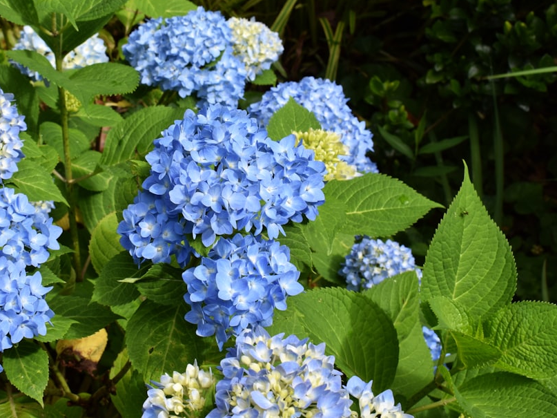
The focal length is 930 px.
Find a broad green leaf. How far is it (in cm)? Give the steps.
Location: (469, 258)
Edges: (465, 169), (477, 317)
Size in pixels = sqrt((477 - 465)^2 + (317 - 169)^2) = 148 px
Real size: about 14.3 cm
Depth = focal length * real size / size in pixels = 930 * 14.3 / 148 = 89.9 cm
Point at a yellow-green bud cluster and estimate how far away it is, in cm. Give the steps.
Location: (328, 153)
Edges: (308, 130), (350, 177)
Size in pixels = sqrt((350 - 308)^2 + (177 - 130)^2) = 63 px
Real size: about 7.2 cm
Depth = focal length * real size / size in pixels = 930 * 7.2 / 63 = 106.3 cm
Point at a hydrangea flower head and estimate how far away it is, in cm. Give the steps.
Location: (219, 184)
Edges: (124, 215), (313, 155)
Size in pixels = sqrt((313 - 124)^2 + (215 - 155)^2) = 198 px
Real size: about 17.5 cm
Depth = focal length * real size / size in pixels = 930 * 17.5 / 198 = 82.2 cm
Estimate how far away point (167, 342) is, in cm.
86.0
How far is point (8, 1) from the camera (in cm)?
106.1
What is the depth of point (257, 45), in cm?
142.2
